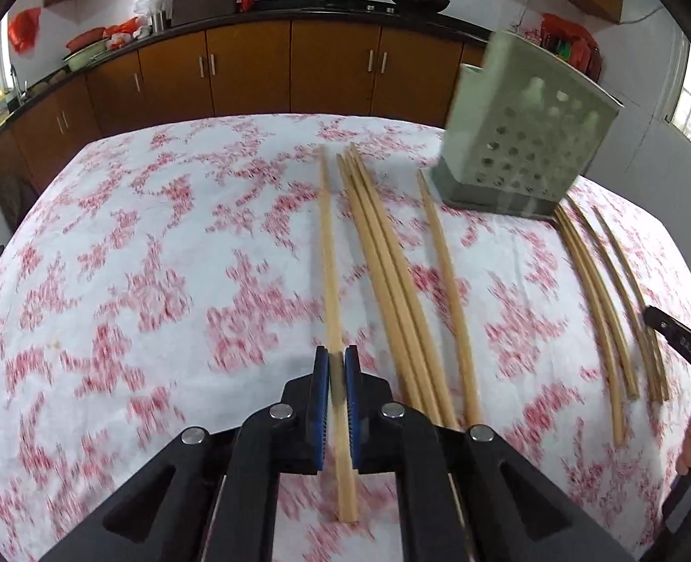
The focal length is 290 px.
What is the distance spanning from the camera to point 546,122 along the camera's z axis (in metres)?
0.134

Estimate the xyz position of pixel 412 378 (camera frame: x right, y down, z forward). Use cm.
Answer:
(3.0, 4.3, 12.0)

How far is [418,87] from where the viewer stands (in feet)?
3.377

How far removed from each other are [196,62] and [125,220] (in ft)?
4.014

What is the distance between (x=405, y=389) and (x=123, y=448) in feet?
0.441

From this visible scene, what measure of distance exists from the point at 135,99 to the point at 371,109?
1165mm

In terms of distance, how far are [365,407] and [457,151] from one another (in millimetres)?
180

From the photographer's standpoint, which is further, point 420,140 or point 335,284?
point 420,140

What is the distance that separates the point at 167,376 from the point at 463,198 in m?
0.220

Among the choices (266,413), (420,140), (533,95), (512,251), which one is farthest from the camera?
(420,140)

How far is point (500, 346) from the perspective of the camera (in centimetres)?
13.5

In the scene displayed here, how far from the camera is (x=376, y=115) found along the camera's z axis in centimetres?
115.5

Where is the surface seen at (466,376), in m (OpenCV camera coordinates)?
(0.058, 0.045, 0.123)

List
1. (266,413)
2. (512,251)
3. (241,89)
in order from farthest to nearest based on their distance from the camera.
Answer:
1. (241,89)
2. (512,251)
3. (266,413)

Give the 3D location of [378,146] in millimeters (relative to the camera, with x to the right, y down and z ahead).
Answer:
(31, -122, 239)

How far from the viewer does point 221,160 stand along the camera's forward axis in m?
0.209

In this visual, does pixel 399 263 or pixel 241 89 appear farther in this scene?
pixel 241 89

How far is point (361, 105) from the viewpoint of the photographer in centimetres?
111.1

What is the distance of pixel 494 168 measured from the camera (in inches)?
6.82

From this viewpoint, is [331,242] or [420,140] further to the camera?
[420,140]

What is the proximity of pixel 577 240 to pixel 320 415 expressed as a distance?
0.265 metres

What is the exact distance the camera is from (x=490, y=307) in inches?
5.91

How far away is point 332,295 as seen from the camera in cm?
14.4
